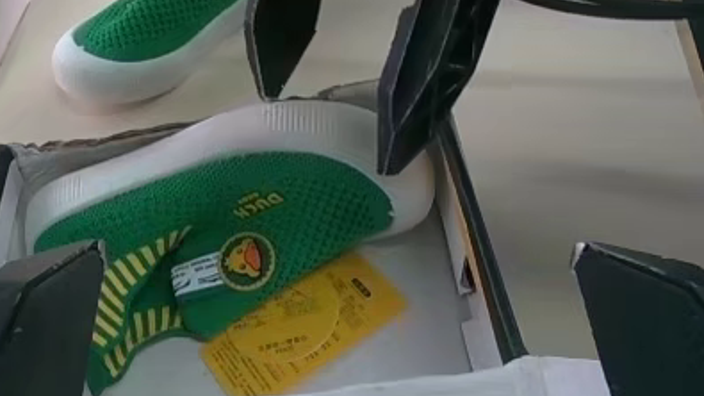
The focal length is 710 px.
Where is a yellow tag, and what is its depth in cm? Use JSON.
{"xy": [302, 329], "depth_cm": 26.6}
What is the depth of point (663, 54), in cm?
31.8
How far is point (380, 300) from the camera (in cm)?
26.8
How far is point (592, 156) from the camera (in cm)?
29.1
